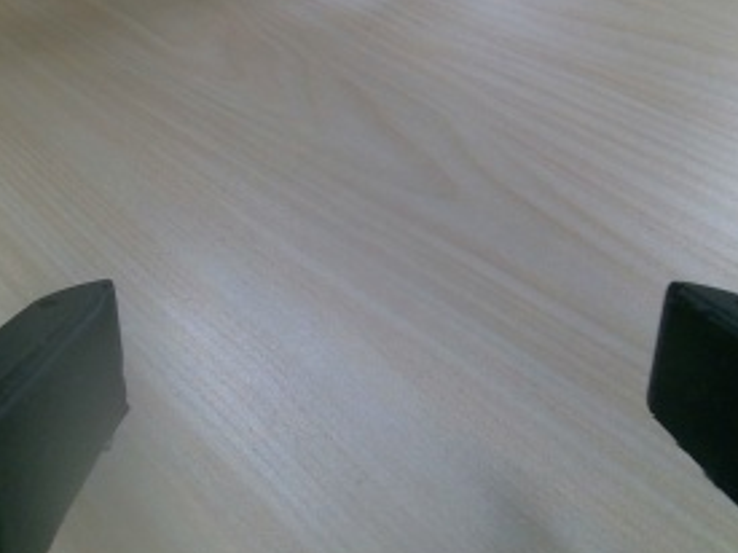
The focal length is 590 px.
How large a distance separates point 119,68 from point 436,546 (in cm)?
19.3

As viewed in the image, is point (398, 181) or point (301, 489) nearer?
point (301, 489)

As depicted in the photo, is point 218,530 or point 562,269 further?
point 562,269

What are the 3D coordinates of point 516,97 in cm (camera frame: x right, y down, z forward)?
(5.2, -6.4, 21.0)

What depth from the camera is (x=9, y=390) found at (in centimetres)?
6.4

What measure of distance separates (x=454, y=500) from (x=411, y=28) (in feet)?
0.58

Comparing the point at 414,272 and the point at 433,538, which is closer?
the point at 433,538

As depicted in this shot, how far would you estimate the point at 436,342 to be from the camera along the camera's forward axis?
15.5 centimetres

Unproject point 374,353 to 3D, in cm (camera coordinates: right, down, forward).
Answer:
(0.1, 2.0, 15.3)

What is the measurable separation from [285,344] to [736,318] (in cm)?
10.2

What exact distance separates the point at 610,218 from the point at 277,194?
4.01 inches

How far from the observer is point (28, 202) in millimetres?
176

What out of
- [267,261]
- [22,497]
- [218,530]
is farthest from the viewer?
[267,261]

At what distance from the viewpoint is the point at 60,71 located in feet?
0.69

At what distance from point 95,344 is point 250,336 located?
72 mm

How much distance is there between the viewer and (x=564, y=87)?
0.701ft

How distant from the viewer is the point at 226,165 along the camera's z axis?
0.613 feet

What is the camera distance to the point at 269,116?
0.655 feet

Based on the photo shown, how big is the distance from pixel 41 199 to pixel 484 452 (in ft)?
0.49

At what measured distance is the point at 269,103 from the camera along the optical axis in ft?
0.67

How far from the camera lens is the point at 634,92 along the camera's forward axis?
214mm

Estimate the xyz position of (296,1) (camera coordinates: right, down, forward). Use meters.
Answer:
(-0.030, -0.115, 0.239)

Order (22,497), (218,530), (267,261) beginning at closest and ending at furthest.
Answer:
(22,497) < (218,530) < (267,261)
